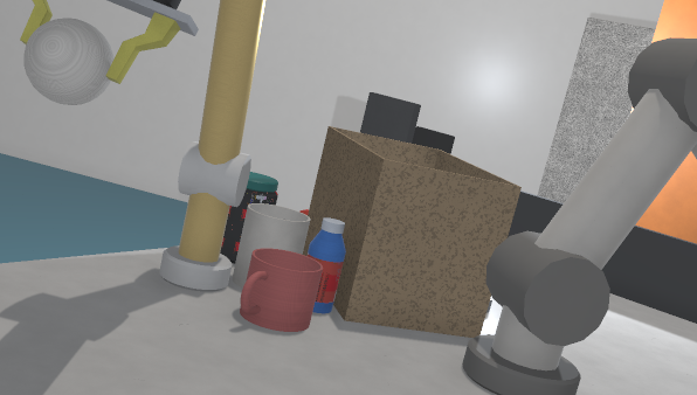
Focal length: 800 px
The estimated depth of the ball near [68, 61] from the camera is 0.508 metres.
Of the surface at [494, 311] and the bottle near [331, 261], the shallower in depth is the bottle near [331, 261].
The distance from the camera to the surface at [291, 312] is 0.960 metres.
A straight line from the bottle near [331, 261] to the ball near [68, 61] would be 0.587 metres long.
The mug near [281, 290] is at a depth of 0.951 metres.
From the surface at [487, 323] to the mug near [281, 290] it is 0.389 metres.
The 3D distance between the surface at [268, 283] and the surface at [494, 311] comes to 0.466 metres.
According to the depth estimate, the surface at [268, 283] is 0.952 metres from the camera.
